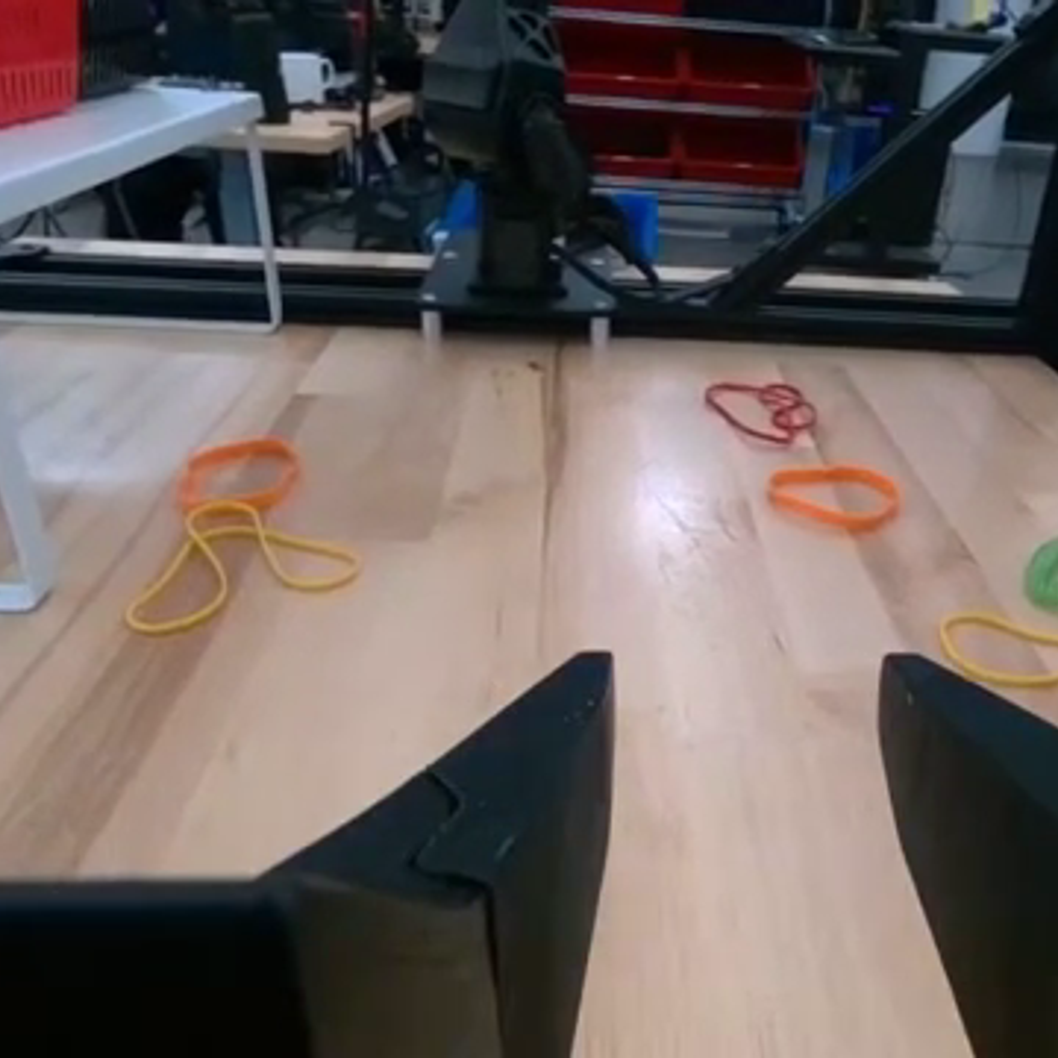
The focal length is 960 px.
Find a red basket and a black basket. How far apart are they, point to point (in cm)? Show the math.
Red basket: at (747, 72), depth: about 358.7 cm
Black basket: at (124, 63), depth: about 47.7 cm
Gap in the image plane: about 162.9 cm
Depth gap = 358.7 - 47.7 = 311.0 cm
Distance = sqrt(gap in the image plane^2 + depth gap^2) = sqrt(162.9^2 + 311.0^2) = 351.1 cm
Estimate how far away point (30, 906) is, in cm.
3.5
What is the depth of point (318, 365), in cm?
54.9
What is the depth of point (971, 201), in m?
4.065
